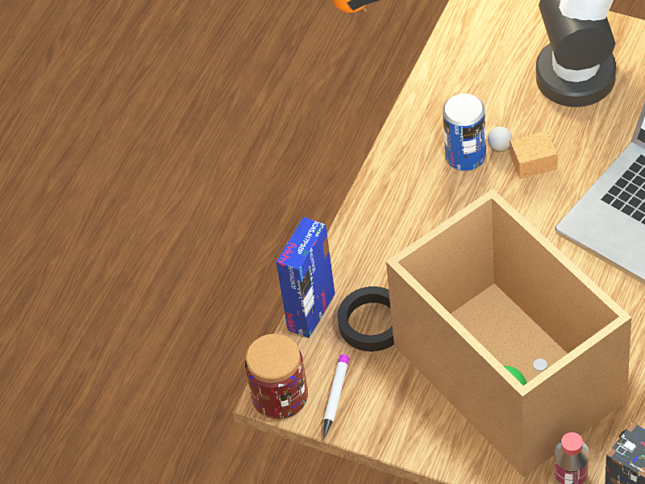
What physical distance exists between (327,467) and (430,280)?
3.154 ft

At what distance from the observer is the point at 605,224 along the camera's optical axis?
3393 millimetres

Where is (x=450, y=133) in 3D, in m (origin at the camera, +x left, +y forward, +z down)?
(-0.201, 3.425, -0.171)

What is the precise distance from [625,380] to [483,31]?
768mm

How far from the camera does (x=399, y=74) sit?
4654 millimetres

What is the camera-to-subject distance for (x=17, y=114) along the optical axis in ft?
15.337

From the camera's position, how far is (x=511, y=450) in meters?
3.132

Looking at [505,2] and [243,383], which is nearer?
[505,2]

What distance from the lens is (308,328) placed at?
10.849 ft

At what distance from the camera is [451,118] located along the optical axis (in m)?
3.401

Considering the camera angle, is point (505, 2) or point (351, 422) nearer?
point (351, 422)

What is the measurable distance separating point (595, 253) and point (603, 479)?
395 mm

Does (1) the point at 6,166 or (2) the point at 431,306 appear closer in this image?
(2) the point at 431,306

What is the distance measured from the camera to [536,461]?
3146 millimetres

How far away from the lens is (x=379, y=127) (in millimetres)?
4574

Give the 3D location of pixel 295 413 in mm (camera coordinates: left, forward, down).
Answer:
(40, 3240, 255)

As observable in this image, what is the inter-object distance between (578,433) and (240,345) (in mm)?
1223
